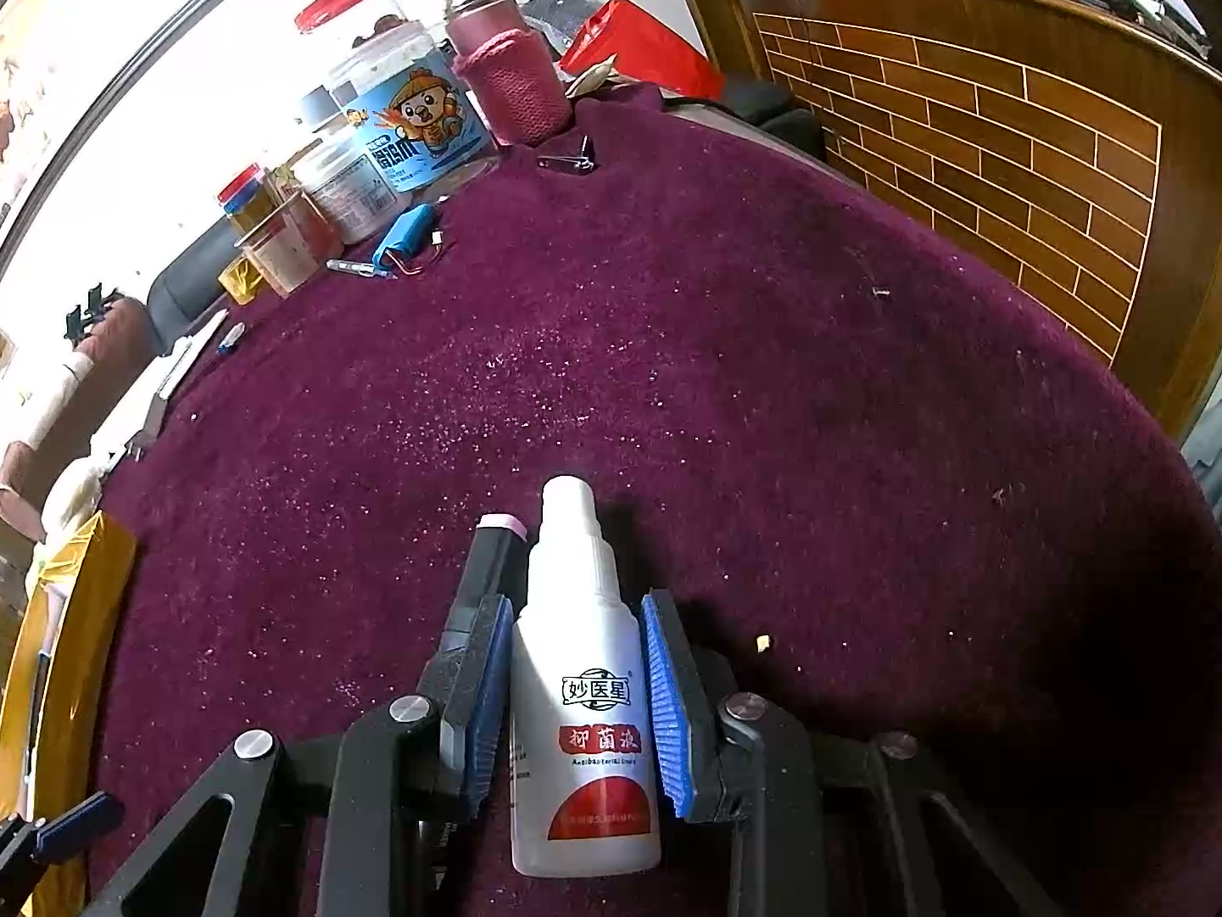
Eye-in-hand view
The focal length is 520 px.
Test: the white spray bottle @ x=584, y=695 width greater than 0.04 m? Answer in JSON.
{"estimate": false}
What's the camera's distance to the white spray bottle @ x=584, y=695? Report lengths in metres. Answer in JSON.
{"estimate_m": 0.093}
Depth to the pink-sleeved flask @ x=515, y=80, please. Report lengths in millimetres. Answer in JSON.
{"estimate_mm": 345}
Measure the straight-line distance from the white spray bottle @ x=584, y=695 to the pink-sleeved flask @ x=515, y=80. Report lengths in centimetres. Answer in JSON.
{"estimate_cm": 45.7}
